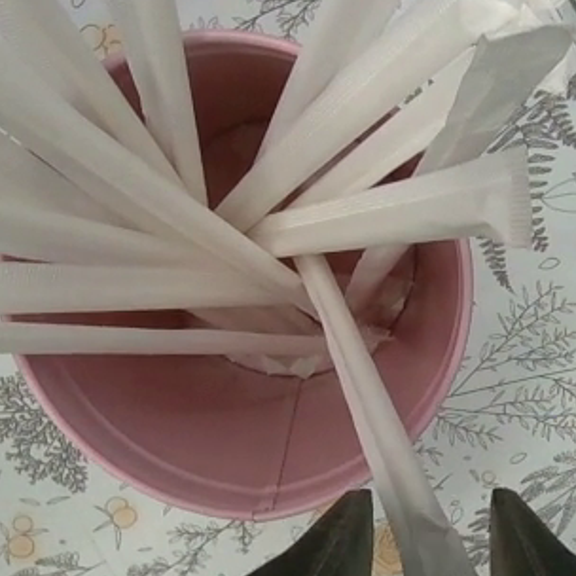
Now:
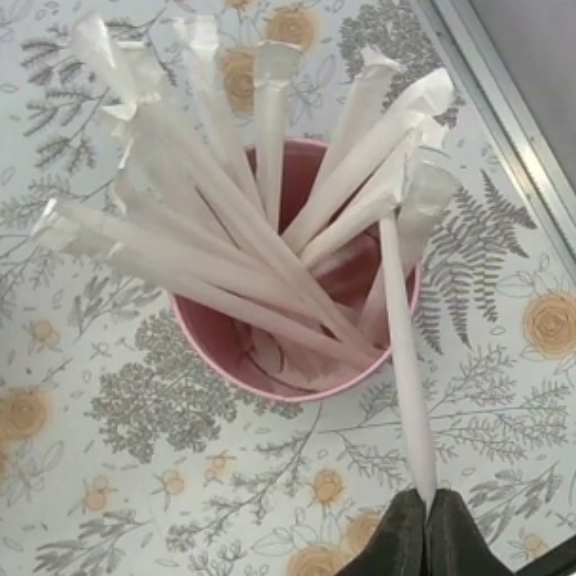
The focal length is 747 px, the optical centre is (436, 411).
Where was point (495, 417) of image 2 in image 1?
[551, 384]
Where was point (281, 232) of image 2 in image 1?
[209, 195]
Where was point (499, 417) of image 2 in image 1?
[556, 383]
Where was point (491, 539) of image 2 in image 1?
[556, 537]
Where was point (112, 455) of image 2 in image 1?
[31, 487]
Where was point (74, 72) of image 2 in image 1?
out of view
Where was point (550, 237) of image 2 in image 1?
out of view
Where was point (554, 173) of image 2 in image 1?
out of view
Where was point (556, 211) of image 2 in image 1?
out of view
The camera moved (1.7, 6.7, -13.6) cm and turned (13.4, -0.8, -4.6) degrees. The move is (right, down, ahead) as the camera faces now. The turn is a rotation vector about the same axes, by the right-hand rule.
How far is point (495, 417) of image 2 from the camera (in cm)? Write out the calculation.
Same point in image 1: (551, 384)
Lens distortion: small
Without the rotation = (551, 384) rotated by (-13.4, 0.8, 4.6) degrees = (559, 571)
Shift in y = 571 − 417 = 154 px
Pixels from centre = 571 − 411 = 160 px
Depth = (focal length × move down − pixels from centre × move ahead) ÷ shift = (747 × 6.7 − 160 × (-13.6)) ÷ 154 = (5004.9 − (-2176)) ÷ 154 = 7180.9 ÷ 154 = 46.6 cm
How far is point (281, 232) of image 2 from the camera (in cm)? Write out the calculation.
Same point in image 1: (209, 195)
Lens distortion: small
Without the rotation = (209, 195) rotated by (-13.4, 0.8, 4.6) degrees = (240, 360)
Shift in y = 360 − 232 = 128 px
Pixels from centre = 360 − 411 = -51 px
Depth = (focal length × move down − pixels from centre × move ahead) ÷ shift = (747 × 6.7 − (-51) × (-13.6)) ÷ 128 = (5004.9 − 693.6) ÷ 128 = 4311.3 ÷ 128 = 33.7 cm
